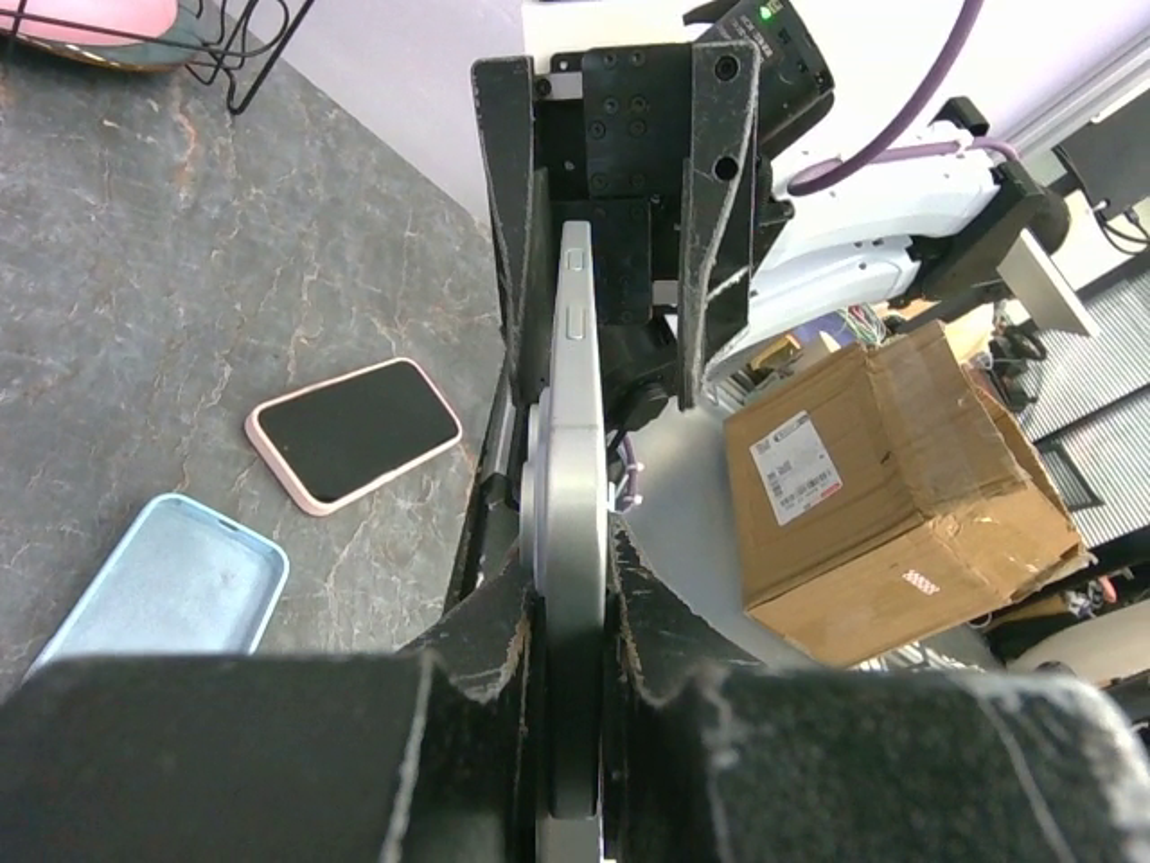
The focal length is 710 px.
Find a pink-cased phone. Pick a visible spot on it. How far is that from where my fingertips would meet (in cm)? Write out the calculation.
Where the fingertips would meet: at (577, 523), depth ~ 14.9 cm
Pink-cased phone: at (317, 507), depth ~ 40.3 cm
Ahead = object depth - fingertip depth = 40.3 - 14.9 = 25.4 cm
Right of the fingertips ~ -15.2 cm
Down from the fingertips ~ 2.3 cm
Distance = sqrt(ahead**2 + right**2 + down**2) = sqrt(25.4**2 + (-15.2)**2 + 2.3**2) = 29.7 cm
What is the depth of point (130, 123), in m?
0.470
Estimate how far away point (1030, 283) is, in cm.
97.6
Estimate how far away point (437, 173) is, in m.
0.736
